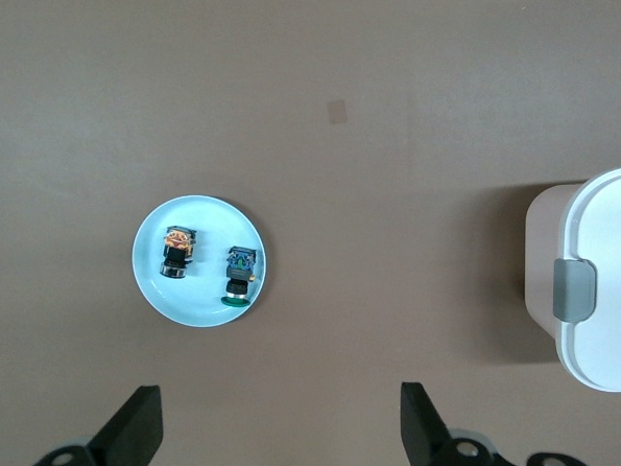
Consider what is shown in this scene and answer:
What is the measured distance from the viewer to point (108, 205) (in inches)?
22.01

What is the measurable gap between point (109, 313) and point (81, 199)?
0.553 ft

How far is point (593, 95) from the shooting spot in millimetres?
521

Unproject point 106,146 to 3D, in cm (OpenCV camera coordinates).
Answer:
(-27.7, -11.7, 54.7)

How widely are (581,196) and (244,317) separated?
0.433m

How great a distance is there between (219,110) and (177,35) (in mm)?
108

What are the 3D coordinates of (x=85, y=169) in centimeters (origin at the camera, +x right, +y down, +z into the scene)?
(-31.0, -8.7, 55.2)

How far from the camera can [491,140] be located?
1.746 feet

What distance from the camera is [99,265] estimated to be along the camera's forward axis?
572 millimetres

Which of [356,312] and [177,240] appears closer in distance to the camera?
[177,240]

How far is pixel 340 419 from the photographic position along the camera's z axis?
0.597 metres

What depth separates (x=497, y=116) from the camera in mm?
528

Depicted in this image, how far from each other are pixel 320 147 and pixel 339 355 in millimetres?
295

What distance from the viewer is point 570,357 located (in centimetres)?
41.8

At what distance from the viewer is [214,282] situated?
0.567m

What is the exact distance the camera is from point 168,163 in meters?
0.548

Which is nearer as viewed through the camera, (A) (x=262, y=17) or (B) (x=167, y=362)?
(A) (x=262, y=17)

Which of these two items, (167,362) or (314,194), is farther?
(167,362)

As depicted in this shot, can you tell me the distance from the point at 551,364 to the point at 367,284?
291 millimetres

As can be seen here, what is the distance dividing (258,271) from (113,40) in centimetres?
35.8

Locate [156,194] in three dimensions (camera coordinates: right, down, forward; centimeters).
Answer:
(-21.3, -5.2, 55.5)
